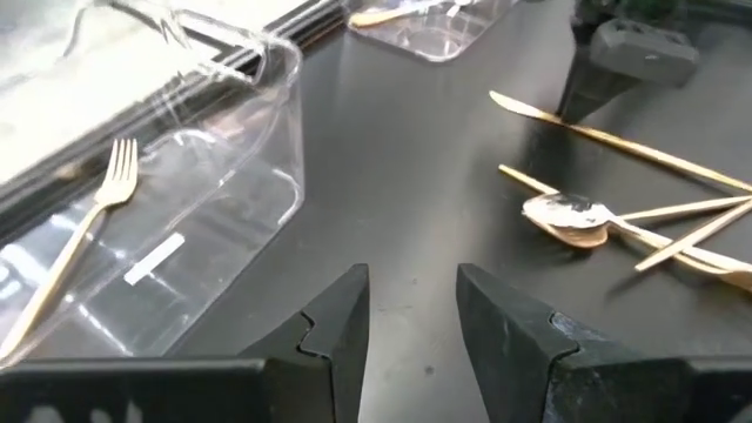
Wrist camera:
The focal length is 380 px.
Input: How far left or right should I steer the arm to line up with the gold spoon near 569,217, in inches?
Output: right by 4.7 inches
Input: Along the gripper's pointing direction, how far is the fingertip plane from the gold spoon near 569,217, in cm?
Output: about 14.8 centimeters
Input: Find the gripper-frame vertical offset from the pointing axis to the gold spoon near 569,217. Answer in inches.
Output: down by 1.4 inches
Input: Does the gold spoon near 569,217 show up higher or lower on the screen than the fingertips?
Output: higher
